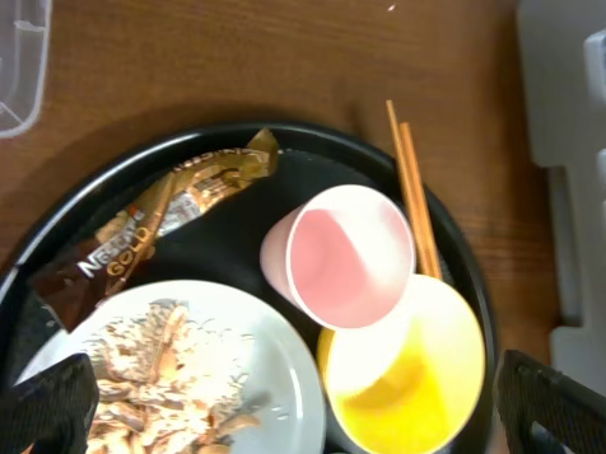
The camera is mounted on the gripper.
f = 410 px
Prompt: distance camera the surface at column 549, row 282
Reply in plain English.
Response: It's about 0.392 meters away.

Prompt: What's the depth of the surface at column 391, row 139 in this frame? Reply in plain English.
Response: Approximately 0.341 meters.

Prompt: What's the camera depth reading for the surface at column 162, row 60? Reply in plain English.
Response: Approximately 0.279 meters.

Prompt: how far is the surface at column 549, row 282 from the surface at column 119, row 308 in real life
Reply in plain English.
Response: It's about 0.374 meters.

Prompt: In terms of distance from the camera, does the surface at column 320, row 368 exceed the surface at column 450, row 102?
Response: No

Prompt: The surface at column 181, row 327 is how far from the camera? Reply in plain English.
Response: The surface at column 181, row 327 sits about 0.258 meters away.

